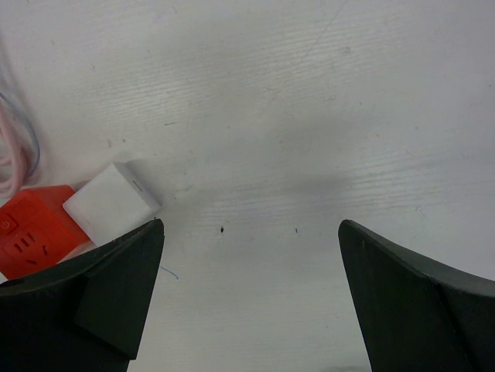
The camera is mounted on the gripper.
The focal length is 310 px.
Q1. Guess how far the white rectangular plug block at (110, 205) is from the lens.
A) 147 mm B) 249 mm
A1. B) 249 mm

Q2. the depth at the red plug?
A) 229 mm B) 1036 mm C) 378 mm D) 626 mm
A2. A) 229 mm

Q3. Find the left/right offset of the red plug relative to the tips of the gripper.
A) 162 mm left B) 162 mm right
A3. A) 162 mm left

